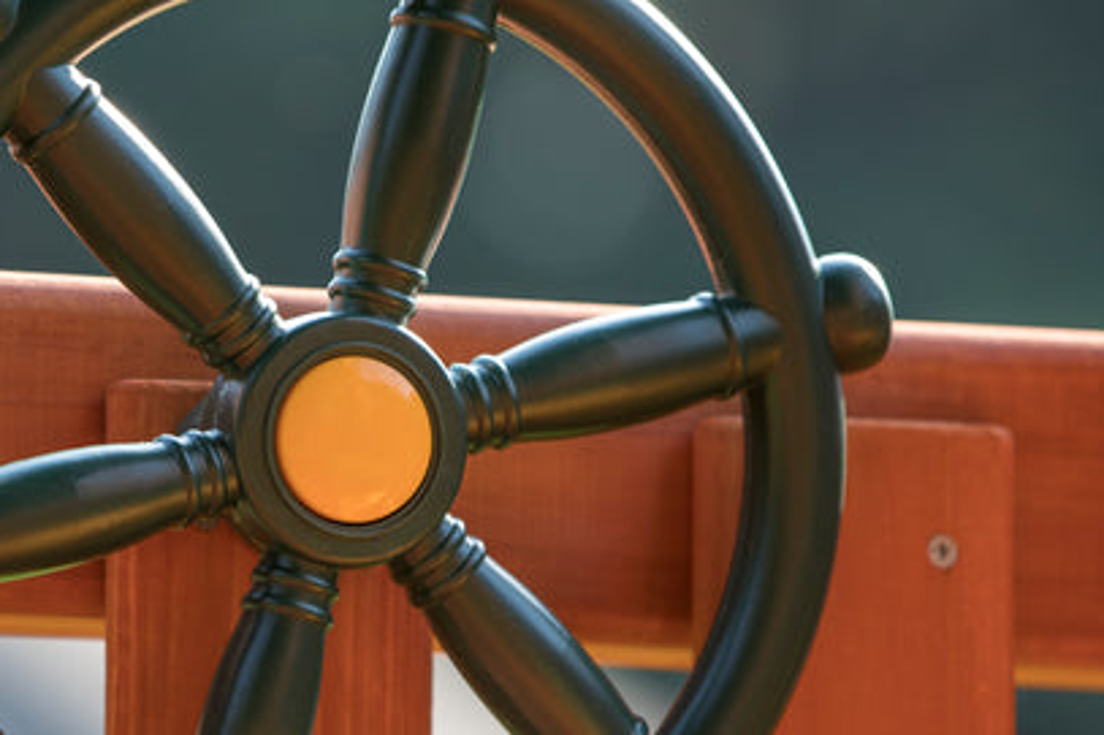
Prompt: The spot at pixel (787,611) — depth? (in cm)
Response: approx. 92.2 centimeters

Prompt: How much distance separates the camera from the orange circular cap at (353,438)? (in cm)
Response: approx. 88.5 centimeters

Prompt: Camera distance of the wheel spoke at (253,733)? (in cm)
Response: approx. 87.6 centimeters

